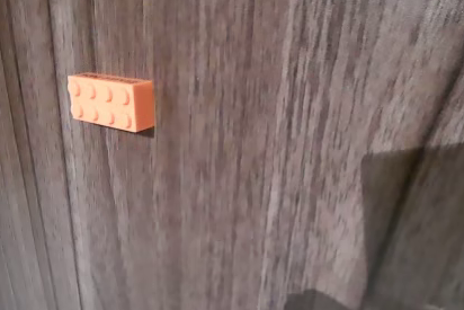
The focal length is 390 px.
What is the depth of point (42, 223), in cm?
22.4
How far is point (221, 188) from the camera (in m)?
0.14
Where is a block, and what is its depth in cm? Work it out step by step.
Position in the image: (110, 102)
Edges: (108, 127), (114, 76)
Span in pixels = √((114 − 108)² + (127 − 76)²) = 51 px
True span ≈ 1.8 cm
Depth = focal length × true span / span in pixels = 390 × 1.8 / 51 = 13.8 cm
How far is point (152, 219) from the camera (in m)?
0.17
